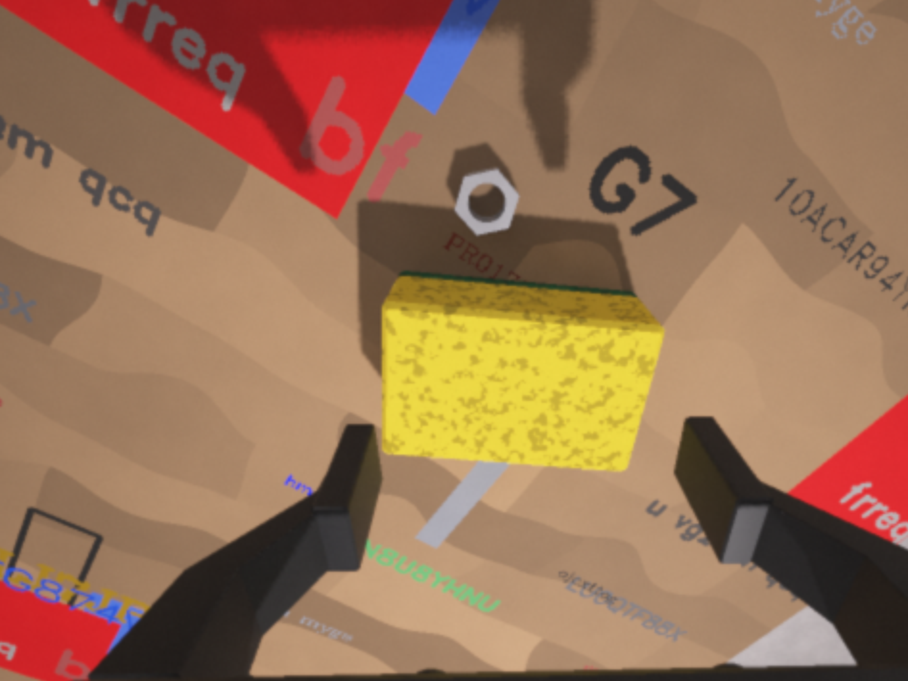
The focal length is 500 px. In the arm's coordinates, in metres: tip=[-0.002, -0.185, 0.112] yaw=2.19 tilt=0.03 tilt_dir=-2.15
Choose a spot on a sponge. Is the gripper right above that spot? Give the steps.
Sponge: at (515, 371)
Where the gripper would land: (517, 360)
Offset right in the picture ≈ -0.001 m
Offset up in the picture ≈ -0.003 m
Picture right, in the arm's axes = (cos(yaw), sin(yaw)) = (cos(2.19), sin(2.19)) = (-0.580, 0.814)
Picture up, in the arm's axes = (-sin(yaw), cos(yaw)) = (-0.814, -0.580)
Move = offset right × picture right + offset up × picture up = -0.001 × (-0.580, 0.814) + (-0.003) × (-0.814, -0.580) = (0.003, 0.001) m
Goal = tip + move = (-0.002, -0.185) + (0.003, 0.001) = (0.001, -0.184) m
Distance to move = √(0.003² + 0.001²) = 0.003 m
Lined up (within 0.02 m)? 0.003 < 0.02, so yes
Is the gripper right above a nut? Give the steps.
Nut: at (486, 221)
Where the gripper would land: (517, 360)
Offset right in the picture ≈ -0.010 m
Offset up in the picture ≈ 0.040 m
Picture right, in the arm's axes = (cos(yaw), sin(yaw)) = (cos(2.19), sin(2.19)) = (-0.580, 0.814)
Picture up, in the arm's axes = (-sin(yaw), cos(yaw)) = (-0.814, -0.580)
Move = offset right × picture right + offset up × picture up = -0.010 × (-0.580, 0.814) + 0.040 × (-0.814, -0.580) = (-0.027, -0.031) m
Goal = tip + move = (-0.002, -0.185) + (-0.027, -0.031) = (-0.029, -0.216) m
Distance to move = √((-0.027)² + (-0.031)²) = 0.041 m
Lined up (within 0.02 m)? 0.041 ≥ 0.02, so no
